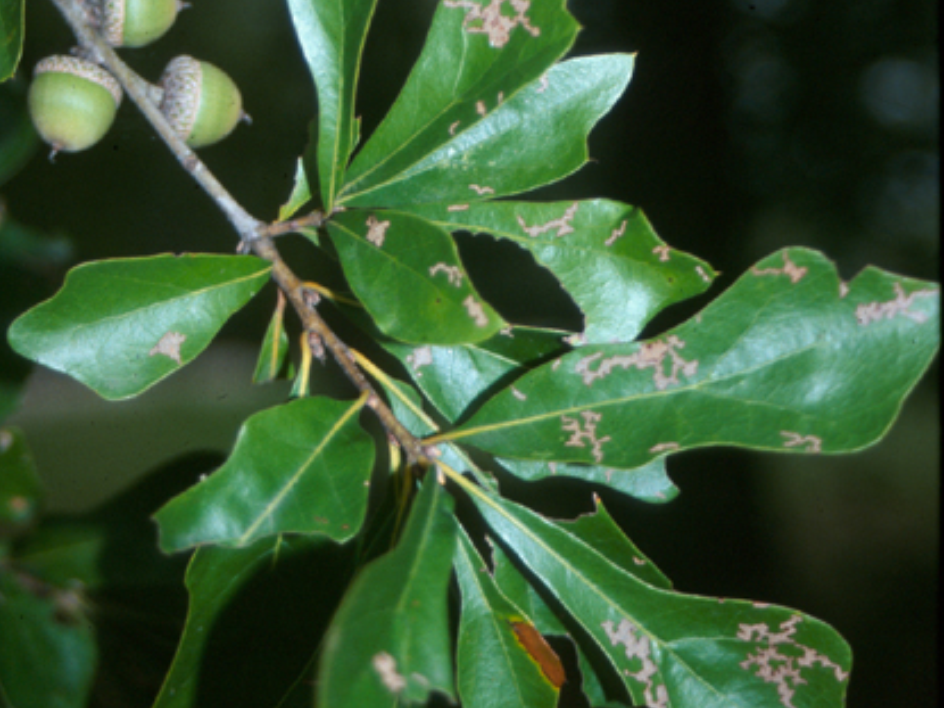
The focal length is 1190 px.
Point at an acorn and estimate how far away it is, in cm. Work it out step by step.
Position in the image: (71, 103)
Opposite edges: (58, 58), (85, 149)
Apparent size = √((85 − 58)² + (149 − 58)²) = 95 px
Actual size ≈ 1.4 cm
Distance = focal length × actual size / apparent size = 1190 × 1.4 / 95 = 17.5 cm
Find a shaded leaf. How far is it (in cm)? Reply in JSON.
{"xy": [335, 19], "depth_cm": 14.4}
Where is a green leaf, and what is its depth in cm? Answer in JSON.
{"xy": [706, 672], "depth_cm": 14.2}
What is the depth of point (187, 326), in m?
0.145
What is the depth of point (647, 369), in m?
0.142
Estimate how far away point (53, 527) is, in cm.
23.0
